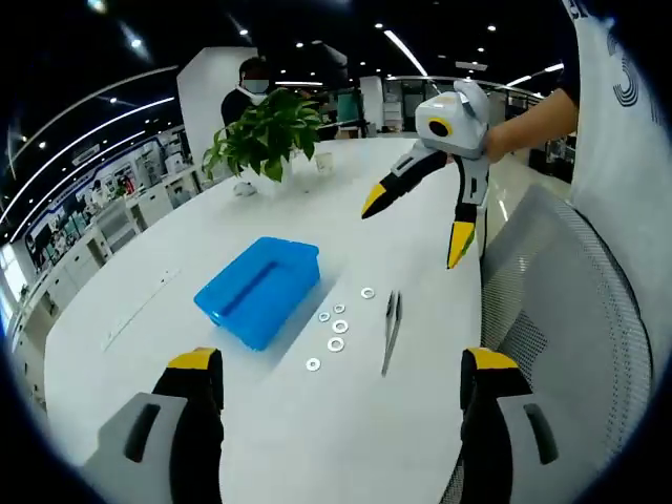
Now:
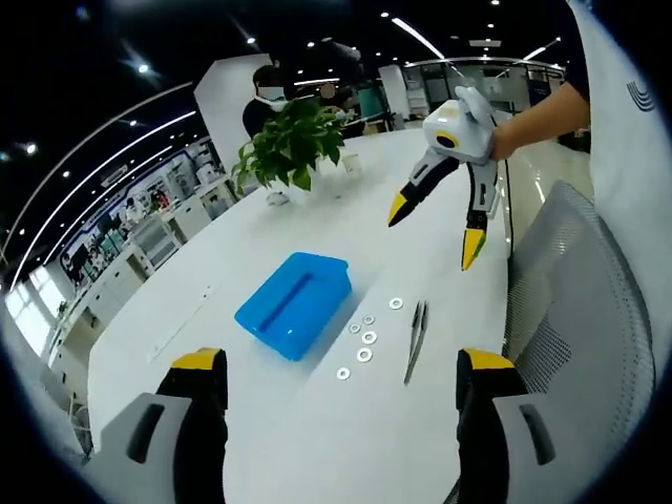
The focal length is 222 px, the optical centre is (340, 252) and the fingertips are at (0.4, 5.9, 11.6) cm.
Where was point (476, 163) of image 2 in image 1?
[467, 156]
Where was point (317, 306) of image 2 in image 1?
[283, 291]
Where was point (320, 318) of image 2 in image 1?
[287, 305]
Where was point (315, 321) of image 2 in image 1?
[281, 309]
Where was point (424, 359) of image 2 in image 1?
[400, 349]
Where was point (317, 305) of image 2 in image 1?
[283, 290]
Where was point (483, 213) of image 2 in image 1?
[474, 207]
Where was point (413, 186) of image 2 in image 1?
[395, 177]
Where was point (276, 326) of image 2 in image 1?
[239, 311]
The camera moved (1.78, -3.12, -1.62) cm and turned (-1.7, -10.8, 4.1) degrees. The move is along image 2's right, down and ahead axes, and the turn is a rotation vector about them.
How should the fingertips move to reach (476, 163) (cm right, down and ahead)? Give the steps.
In image 1: (467, 156)
Lens distortion: too large to triangulate
Depth by eye: about 20.8 cm
Right of the camera: about 15.9 cm
Down from the camera: about -10.5 cm
Offset = (right, down, depth) - fingertips = (15.9, -10.5, 20.8) - (0.4, 5.9, 11.6) = (15.5, -16.4, 9.2) cm
Between the fingers? no
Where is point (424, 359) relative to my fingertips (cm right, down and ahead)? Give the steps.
In image 1: (400, 349)
Lens distortion: too large to triangulate
Depth by eye: about 23.0 cm
Right of the camera: about 10.1 cm
Down from the camera: about 12.7 cm
Offset = (right, down, depth) - fingertips = (10.1, 12.7, 23.0) - (0.4, 5.9, 11.6) = (9.7, 6.8, 11.4) cm
Between the fingers? no
